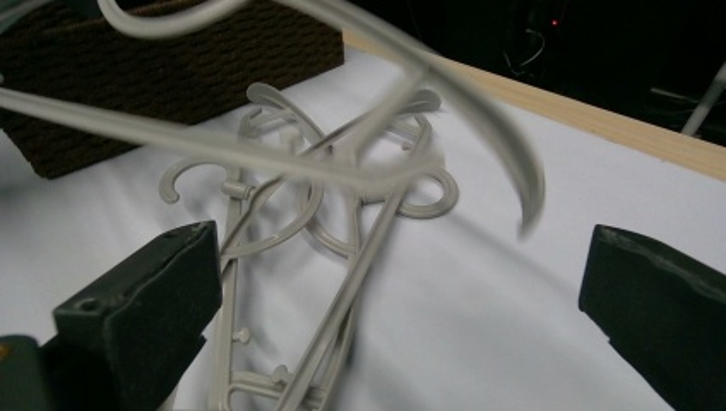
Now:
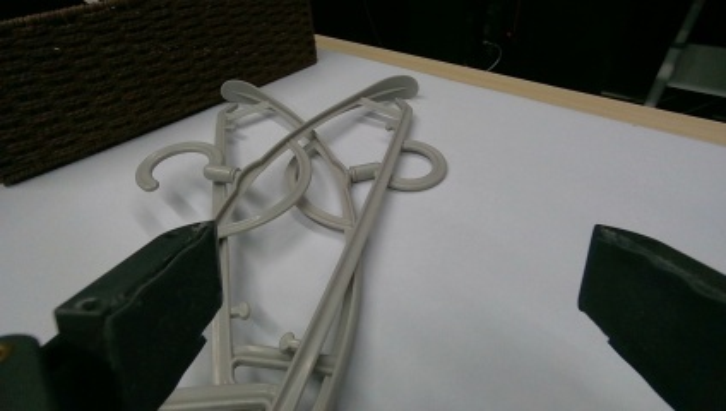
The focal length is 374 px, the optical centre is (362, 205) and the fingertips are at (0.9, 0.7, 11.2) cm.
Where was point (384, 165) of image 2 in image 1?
[395, 187]
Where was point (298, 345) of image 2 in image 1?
[290, 378]
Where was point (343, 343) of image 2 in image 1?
[332, 376]
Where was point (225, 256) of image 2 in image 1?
[232, 277]
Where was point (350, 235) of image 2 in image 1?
[353, 262]
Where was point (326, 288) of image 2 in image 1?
[324, 317]
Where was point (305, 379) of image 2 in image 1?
out of view
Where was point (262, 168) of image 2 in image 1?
[278, 185]
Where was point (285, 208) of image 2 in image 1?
[295, 230]
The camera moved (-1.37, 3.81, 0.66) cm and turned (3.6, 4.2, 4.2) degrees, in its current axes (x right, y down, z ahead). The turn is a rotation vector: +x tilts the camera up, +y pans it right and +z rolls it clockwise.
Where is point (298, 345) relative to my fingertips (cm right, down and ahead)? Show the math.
Match in image 1: (290, 378)
Lens distortion: small
Without the rotation = (290, 378) rotated by (-3.6, -4.2, -4.2) degrees = (273, 417)
Parallax in y = 417 - 345 = 72 px
Pixels from centre = 417 - 205 = 212 px
Depth = (focal length * move down - pixels from centre * move ahead) / parallax = (374 * 3.81 - 212 * 0.66) / 72 = (1424.94 - 139.92) / 72 = 1285.02 / 72 = 17.8 cm
Right of the camera = (x - centre x) * depth / focal length = (298 - 362) * 17.8 / 374 = -3.0 cm
Down from the camera = (y - centre y) * depth / focal length = (345 - 205) * 17.8 / 374 = 6.7 cm
Offset = (right, down, depth) - fingertips = (-3.0, 6.7, 17.8) - (0.9, 0.7, 11.2) = (-3.9, 6.0, 6.6) cm
If I closed now, would that point be between the fingertips? no
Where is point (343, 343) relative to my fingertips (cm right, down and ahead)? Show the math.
Match in image 1: (332, 376)
Lens distortion: small
Without the rotation = (332, 376) rotated by (-3.6, -4.2, -4.2) degrees = (317, 410)
Parallax in y = 410 - 343 = 67 px
Pixels from centre = 410 - 205 = 205 px
Depth = (focal length * move down - pixels from centre * move ahead) / parallax = (374 * 3.81 - 205 * 0.66) / 67 = (1424.94 - 135.3) / 67 = 1289.64 / 67 = 19.2 cm
Right of the camera = (x - centre x) * depth / focal length = (343 - 362) * 19.2 / 374 = -1.0 cm
Down from the camera = (y - centre y) * depth / focal length = (343 - 205) * 19.2 / 374 = 7.1 cm
Offset = (right, down, depth) - fingertips = (-1.0, 7.1, 19.2) - (0.9, 0.7, 11.2) = (-1.9, 6.4, 8.0) cm
If I closed now, would that point be between the fingertips? no
